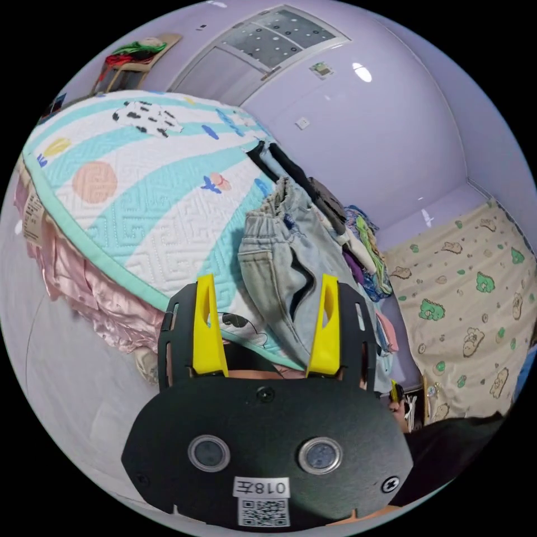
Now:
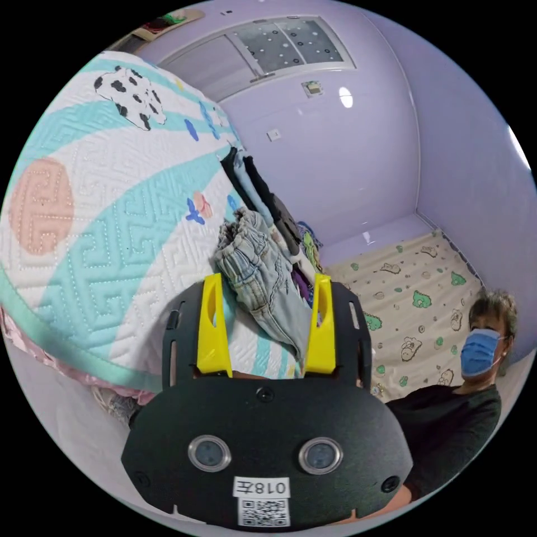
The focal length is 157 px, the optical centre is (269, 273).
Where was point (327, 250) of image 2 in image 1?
[384, 233]
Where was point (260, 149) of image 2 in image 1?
[293, 140]
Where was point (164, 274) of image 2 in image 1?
[177, 218]
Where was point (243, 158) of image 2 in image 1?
[268, 146]
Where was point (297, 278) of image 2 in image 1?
[349, 260]
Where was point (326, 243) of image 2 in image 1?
[382, 226]
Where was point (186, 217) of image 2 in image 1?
[201, 187]
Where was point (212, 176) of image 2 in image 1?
[234, 163]
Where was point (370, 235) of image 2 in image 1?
[428, 212]
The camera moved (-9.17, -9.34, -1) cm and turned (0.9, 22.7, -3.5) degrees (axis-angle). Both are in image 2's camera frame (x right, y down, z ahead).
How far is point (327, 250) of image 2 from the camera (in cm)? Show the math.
In image 1: (384, 233)
Lens distortion: too large to triangulate
Depth ≈ 256.1 cm
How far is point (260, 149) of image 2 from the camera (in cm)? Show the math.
In image 1: (293, 140)
Lens distortion: too large to triangulate
Depth ≈ 147.2 cm
